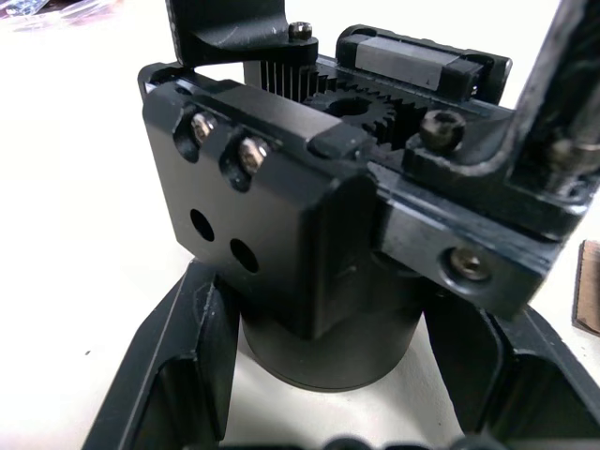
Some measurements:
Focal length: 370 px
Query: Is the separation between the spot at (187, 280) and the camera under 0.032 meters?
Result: nope
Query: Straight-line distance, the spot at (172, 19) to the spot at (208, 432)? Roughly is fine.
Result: 0.08 meters
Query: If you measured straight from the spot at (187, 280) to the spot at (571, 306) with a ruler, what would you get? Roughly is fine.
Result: 0.11 meters
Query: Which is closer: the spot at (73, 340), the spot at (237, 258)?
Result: the spot at (237, 258)
